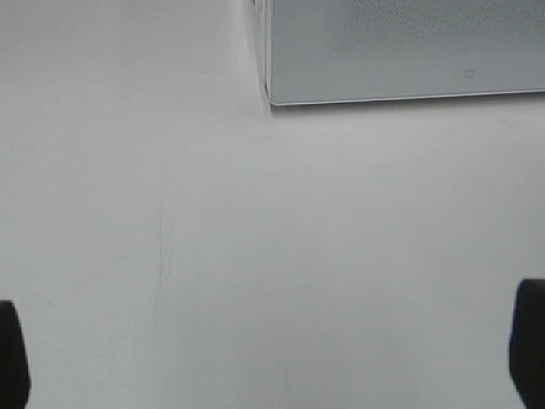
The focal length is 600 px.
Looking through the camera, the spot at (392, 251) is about 447 mm away.
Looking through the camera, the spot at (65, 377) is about 386 mm away.
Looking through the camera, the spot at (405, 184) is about 488 mm away.
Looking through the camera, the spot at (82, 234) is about 458 mm away.
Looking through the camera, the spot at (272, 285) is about 428 mm away.
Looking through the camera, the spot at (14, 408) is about 117 mm away.
